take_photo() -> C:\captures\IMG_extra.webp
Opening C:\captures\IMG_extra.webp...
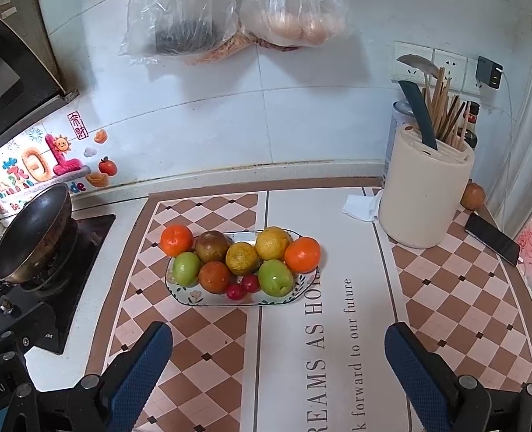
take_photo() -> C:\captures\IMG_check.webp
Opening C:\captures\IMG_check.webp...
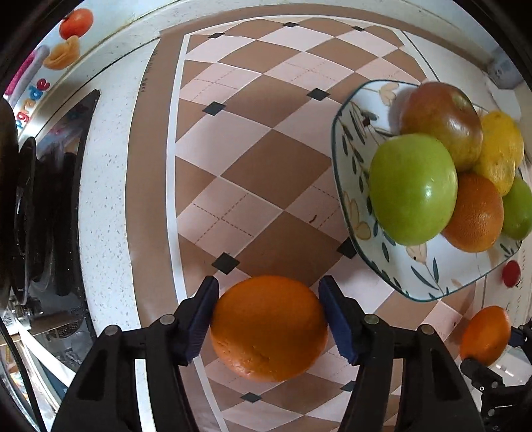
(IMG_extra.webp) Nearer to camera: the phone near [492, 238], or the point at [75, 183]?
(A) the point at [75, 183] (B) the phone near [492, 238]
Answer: B
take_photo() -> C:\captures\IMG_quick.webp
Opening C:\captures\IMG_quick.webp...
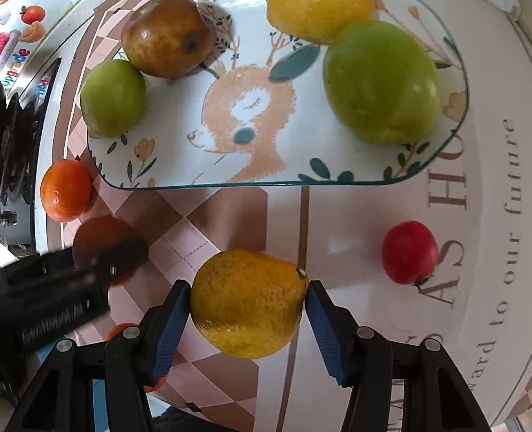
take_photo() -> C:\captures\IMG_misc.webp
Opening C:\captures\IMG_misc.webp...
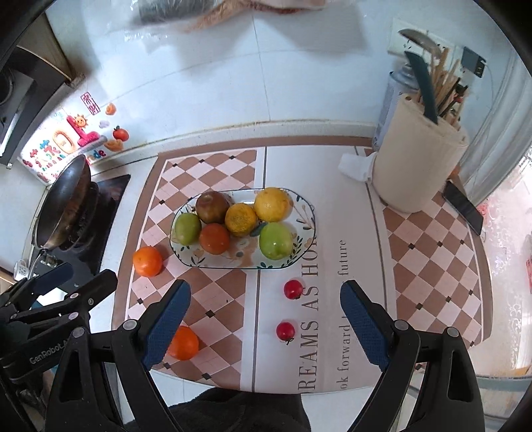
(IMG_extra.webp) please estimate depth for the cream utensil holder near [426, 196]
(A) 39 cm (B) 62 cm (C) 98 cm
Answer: A
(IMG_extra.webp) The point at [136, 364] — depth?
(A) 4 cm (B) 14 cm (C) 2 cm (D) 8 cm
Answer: D
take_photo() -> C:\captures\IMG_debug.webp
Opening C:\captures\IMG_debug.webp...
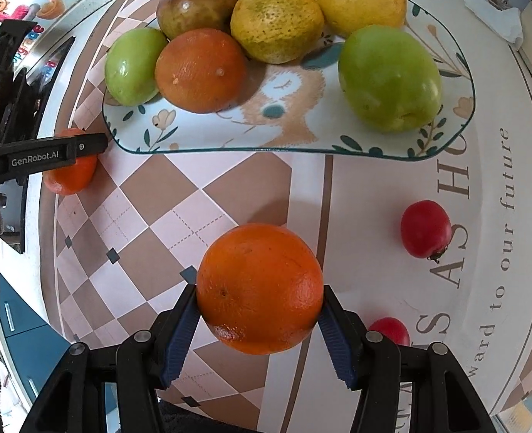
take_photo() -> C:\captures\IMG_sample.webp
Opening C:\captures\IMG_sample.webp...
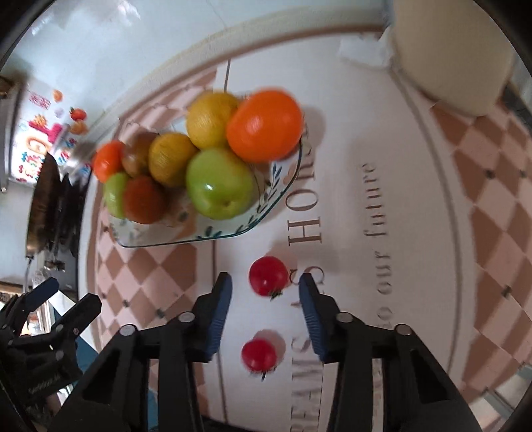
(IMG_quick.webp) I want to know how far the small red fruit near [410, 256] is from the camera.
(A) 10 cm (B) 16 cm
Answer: A
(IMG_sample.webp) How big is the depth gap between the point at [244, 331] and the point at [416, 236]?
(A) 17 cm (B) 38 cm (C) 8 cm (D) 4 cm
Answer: D
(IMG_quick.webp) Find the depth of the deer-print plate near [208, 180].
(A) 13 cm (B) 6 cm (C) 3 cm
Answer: A
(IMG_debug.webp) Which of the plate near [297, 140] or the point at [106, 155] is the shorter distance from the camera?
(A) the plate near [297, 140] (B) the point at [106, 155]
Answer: A
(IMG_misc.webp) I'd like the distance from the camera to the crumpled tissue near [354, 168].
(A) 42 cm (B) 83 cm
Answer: A
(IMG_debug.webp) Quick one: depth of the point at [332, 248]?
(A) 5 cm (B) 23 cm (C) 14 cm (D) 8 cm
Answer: C
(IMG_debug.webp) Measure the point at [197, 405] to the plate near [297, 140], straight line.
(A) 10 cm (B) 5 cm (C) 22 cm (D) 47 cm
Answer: C
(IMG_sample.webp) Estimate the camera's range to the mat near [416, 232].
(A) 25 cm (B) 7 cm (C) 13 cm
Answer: C
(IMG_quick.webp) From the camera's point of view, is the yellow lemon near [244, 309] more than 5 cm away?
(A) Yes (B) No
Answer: A
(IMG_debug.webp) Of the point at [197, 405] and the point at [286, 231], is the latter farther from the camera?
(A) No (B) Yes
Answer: A
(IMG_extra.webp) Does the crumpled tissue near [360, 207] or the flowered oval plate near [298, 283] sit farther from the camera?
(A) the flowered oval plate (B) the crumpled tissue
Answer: B
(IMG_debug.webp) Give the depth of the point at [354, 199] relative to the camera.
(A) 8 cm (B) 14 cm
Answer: B
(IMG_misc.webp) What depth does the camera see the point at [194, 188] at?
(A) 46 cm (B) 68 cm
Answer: A
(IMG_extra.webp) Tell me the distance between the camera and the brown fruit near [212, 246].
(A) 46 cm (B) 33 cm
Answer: A
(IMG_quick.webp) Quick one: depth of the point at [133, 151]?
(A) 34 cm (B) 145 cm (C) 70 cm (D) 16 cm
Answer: D
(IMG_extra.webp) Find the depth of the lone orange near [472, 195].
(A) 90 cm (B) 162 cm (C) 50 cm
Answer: C
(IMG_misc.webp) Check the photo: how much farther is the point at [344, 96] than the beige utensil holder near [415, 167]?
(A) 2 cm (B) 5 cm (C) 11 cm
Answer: C
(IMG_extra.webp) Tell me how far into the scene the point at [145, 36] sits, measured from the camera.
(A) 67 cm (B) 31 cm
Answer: B
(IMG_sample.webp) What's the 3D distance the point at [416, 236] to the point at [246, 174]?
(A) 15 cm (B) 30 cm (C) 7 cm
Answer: A
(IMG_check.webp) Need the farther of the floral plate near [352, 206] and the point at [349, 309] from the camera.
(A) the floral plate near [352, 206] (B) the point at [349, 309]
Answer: A
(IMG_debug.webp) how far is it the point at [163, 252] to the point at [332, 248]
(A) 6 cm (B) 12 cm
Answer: B
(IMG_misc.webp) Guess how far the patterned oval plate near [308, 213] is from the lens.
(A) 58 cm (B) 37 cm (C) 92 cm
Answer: B
